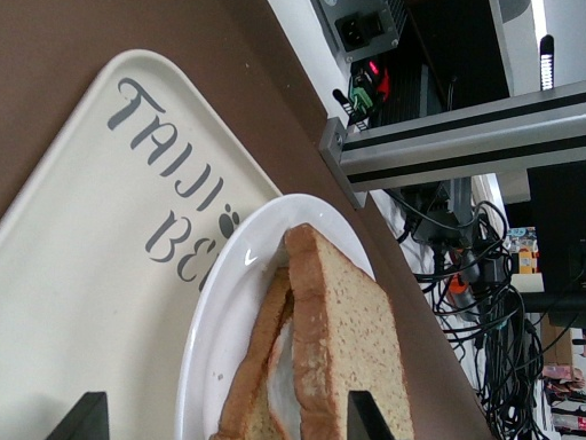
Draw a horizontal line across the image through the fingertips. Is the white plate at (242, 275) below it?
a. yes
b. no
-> b. no
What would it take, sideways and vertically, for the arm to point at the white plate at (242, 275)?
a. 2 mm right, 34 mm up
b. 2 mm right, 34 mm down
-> a. 2 mm right, 34 mm up
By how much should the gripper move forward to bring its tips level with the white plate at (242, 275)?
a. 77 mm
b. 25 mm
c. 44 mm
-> a. 77 mm
